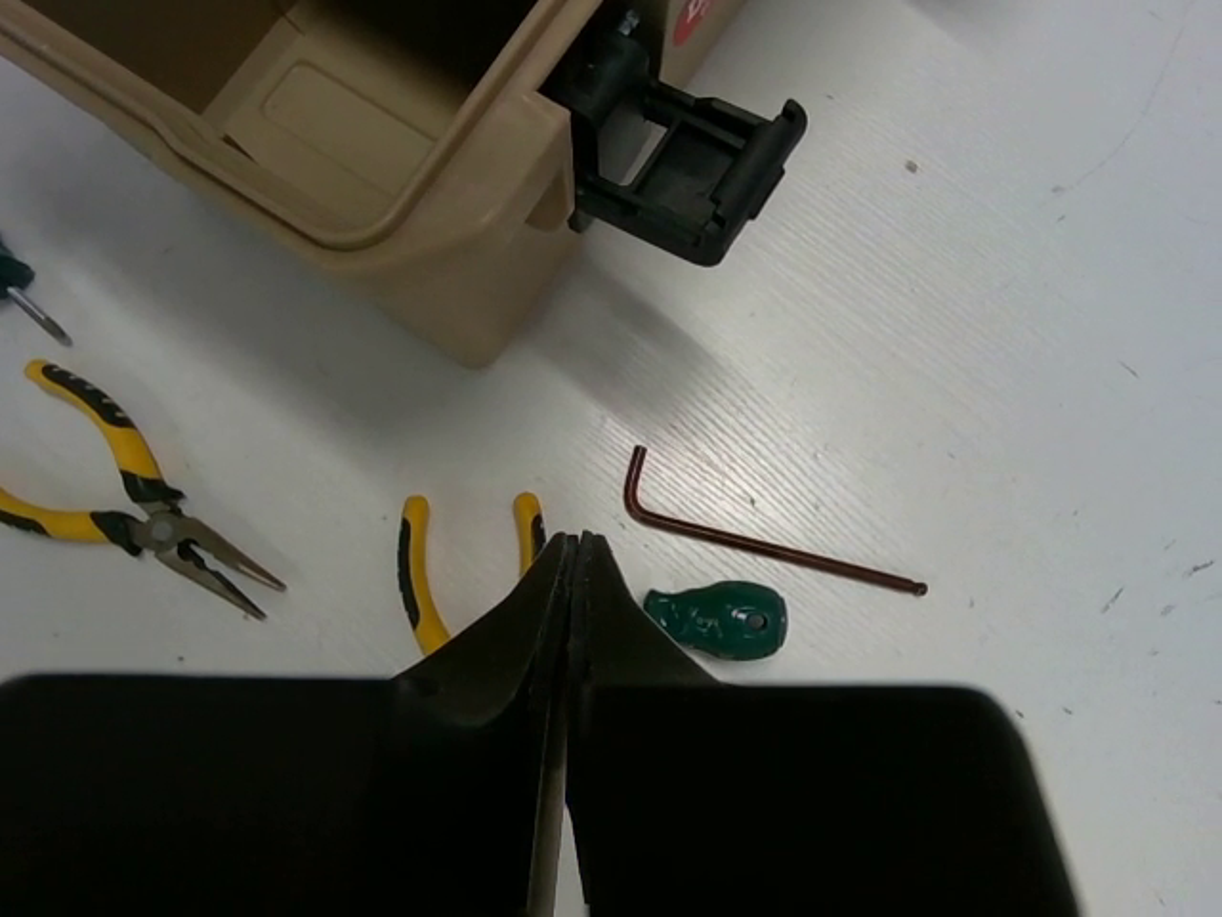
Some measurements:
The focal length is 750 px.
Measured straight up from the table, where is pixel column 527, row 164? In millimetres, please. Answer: About 170 mm.
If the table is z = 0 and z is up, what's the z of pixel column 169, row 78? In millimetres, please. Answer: About 36 mm.
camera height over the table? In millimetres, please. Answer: About 348 mm.
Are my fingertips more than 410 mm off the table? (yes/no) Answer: No.
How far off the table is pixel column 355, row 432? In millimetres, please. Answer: About 0 mm.
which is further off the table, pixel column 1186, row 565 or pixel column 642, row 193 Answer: Pixel column 642, row 193.
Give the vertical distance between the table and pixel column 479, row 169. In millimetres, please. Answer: About 171 mm.
